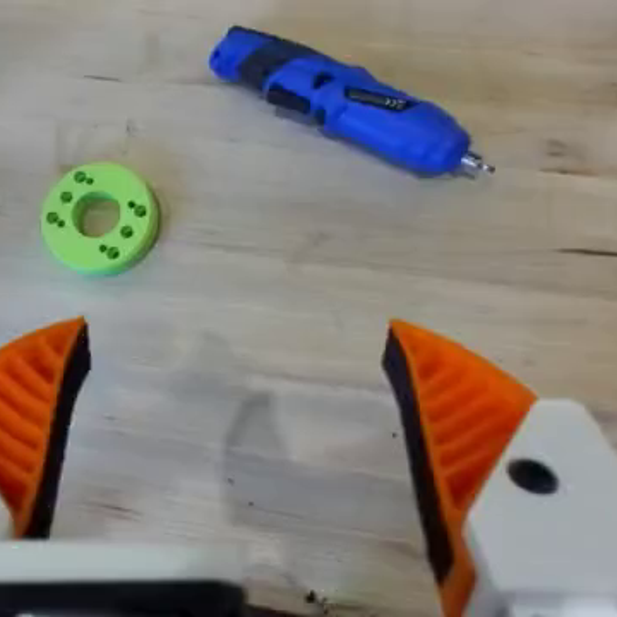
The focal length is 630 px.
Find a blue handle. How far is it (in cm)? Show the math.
Position in the image: (364, 112)
Endpoints: (223, 40), (462, 159)
Apparent size = √((462 - 223)² + (159 - 40)²) = 267 px
Real size ≈ 20.6 cm
Depth = focal length × real size / apparent size = 630 × 20.6 / 267 = 48.6 cm
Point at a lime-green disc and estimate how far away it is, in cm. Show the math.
Position in the image: (101, 256)
Endpoints: (59, 260), (141, 179)
Apparent size = √((141 - 59)² + (260 - 179)²) = 115 px
Real size ≈ 9.0 cm
Depth = focal length × real size / apparent size = 630 × 9.0 / 115 = 49.3 cm
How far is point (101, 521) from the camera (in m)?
0.463
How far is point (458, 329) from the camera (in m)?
0.461
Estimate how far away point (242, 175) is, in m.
0.506
